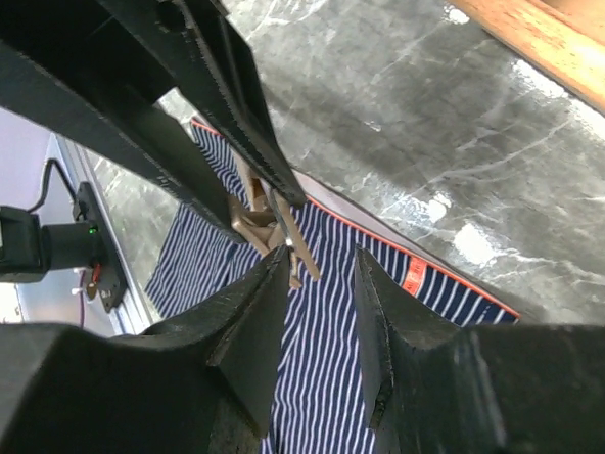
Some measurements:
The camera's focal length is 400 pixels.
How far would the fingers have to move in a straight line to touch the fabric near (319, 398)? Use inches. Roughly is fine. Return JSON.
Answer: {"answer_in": 7}
